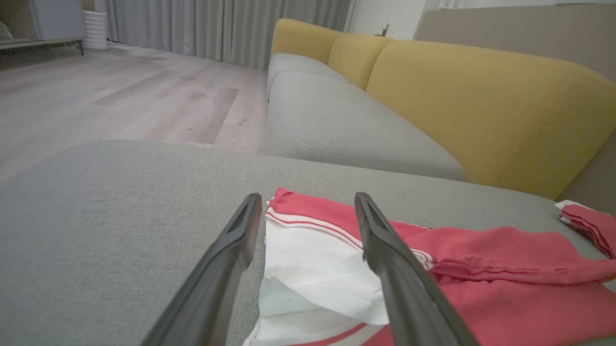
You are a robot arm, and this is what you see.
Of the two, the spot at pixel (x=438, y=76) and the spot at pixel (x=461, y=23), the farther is the spot at pixel (x=461, y=23).
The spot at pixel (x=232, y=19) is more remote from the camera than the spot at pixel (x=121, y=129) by 1.86 m.
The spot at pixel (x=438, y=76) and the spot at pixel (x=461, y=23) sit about 0.61 m from each other.
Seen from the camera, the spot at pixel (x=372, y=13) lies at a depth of 2.35 m.
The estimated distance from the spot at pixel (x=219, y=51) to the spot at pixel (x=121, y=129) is 2.55 m.
